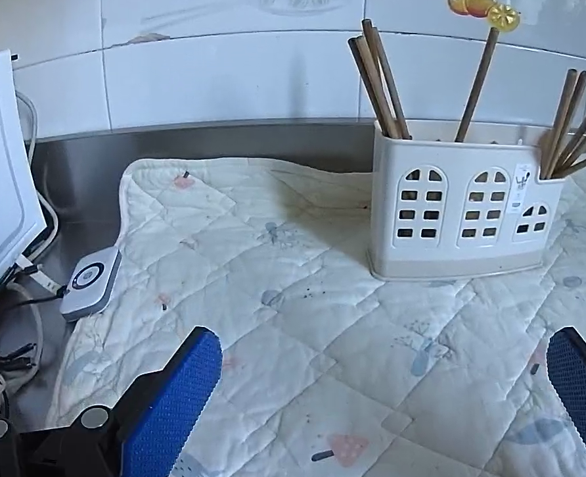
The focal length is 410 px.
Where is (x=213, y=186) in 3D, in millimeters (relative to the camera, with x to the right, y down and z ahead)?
(-99, -61, 486)

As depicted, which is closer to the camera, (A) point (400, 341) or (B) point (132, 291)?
(A) point (400, 341)

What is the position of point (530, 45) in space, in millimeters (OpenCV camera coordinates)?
(292, -248, 408)

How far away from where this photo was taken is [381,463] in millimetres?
224

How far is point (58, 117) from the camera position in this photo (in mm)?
484

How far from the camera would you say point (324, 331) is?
0.33m

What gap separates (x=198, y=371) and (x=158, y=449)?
0.03 meters

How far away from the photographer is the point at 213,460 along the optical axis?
23.2 centimetres

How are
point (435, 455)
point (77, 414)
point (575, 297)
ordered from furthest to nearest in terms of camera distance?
point (575, 297)
point (77, 414)
point (435, 455)

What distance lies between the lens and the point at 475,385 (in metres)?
0.27

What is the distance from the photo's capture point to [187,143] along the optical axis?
47.7 centimetres

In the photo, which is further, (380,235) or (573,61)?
(573,61)

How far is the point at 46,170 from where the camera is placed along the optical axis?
0.51 m

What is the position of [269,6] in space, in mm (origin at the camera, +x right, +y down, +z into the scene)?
(-39, -261, 410)

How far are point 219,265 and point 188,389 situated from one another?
12.76 inches

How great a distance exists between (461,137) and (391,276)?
5.88 inches

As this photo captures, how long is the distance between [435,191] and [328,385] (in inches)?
7.27

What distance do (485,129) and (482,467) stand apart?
0.31 meters

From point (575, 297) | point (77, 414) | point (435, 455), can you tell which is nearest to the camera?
point (435, 455)

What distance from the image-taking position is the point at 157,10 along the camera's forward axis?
1.354 feet

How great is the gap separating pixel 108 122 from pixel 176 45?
14.0 centimetres

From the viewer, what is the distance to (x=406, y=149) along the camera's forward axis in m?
0.32

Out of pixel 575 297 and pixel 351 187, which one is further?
pixel 351 187
